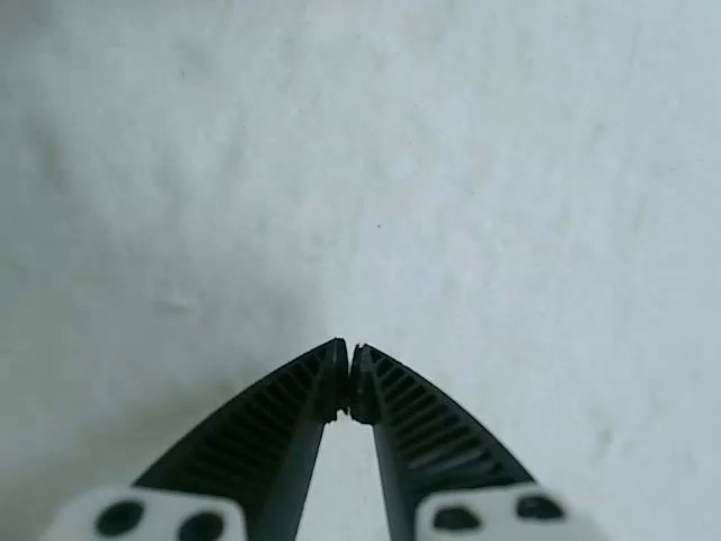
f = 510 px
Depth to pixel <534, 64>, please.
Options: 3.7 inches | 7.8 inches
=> 7.8 inches
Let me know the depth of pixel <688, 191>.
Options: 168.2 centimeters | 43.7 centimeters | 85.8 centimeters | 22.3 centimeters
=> 22.3 centimeters
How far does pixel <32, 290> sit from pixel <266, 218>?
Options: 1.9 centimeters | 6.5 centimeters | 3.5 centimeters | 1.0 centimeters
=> 6.5 centimeters
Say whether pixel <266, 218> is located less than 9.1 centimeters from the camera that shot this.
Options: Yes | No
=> No
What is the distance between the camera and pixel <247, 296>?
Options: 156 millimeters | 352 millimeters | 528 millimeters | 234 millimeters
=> 156 millimeters
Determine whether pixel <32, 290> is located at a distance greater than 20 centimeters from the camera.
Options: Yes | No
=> No
